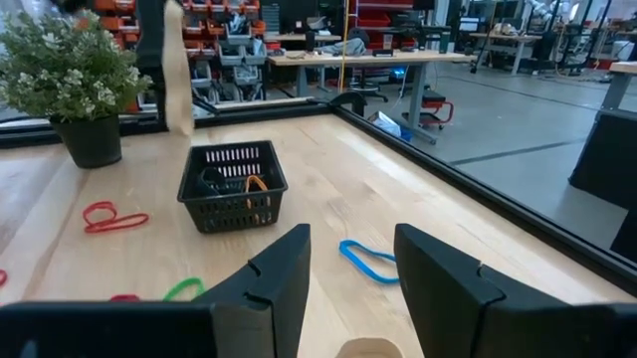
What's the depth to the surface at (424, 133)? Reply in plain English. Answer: That's 304 cm.
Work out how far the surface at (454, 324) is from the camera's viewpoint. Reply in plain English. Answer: The camera is 7 cm from the surface at (454, 324).
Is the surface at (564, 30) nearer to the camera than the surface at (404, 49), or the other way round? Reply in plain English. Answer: Looks like the surface at (404, 49).
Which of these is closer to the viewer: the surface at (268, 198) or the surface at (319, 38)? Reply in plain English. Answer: It's the surface at (268, 198).
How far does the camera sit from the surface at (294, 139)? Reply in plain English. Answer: Approximately 64 cm.
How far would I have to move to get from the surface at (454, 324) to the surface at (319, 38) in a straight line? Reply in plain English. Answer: 342 cm or so.
